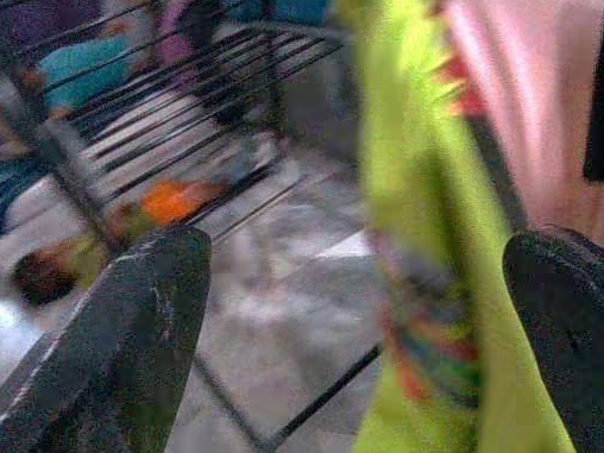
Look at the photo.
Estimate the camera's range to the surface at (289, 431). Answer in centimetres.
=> Approximately 81.0 centimetres.
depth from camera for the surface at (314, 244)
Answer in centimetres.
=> Looks like 114.2 centimetres.
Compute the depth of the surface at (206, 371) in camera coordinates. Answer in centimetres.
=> Roughly 75.2 centimetres from the viewpoint.
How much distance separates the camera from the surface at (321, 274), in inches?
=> Estimated at 41.9 inches.
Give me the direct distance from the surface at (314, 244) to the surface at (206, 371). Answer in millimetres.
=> My estimate is 464 millimetres.
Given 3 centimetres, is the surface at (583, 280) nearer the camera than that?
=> No.
